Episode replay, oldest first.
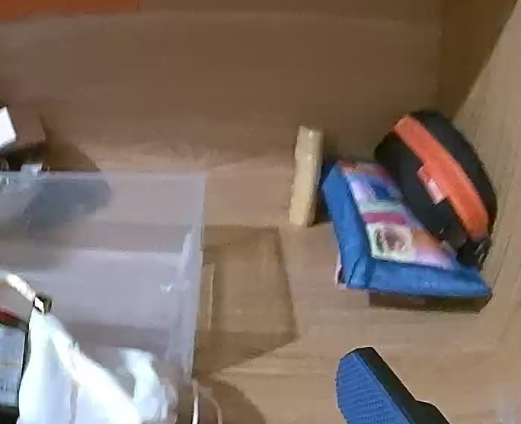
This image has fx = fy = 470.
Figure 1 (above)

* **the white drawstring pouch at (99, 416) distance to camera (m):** 0.19
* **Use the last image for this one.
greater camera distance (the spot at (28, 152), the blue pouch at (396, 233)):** spot at (28, 152)
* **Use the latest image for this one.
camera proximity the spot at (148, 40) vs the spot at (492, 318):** spot at (492, 318)
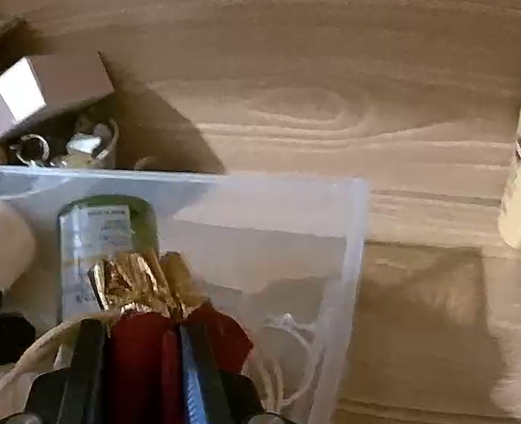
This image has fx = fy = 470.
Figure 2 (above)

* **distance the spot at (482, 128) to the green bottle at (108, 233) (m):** 0.23
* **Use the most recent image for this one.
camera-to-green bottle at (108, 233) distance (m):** 0.15
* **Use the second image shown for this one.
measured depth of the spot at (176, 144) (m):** 0.32
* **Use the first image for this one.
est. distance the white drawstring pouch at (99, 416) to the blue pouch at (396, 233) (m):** 0.25
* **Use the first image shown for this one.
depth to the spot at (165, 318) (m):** 0.26
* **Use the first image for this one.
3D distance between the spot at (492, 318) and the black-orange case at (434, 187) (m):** 0.12
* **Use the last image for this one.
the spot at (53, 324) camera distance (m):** 0.23
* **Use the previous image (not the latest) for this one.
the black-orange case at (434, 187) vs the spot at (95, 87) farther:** spot at (95, 87)
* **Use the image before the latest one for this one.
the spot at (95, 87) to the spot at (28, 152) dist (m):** 0.10
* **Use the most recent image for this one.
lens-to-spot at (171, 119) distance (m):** 0.31
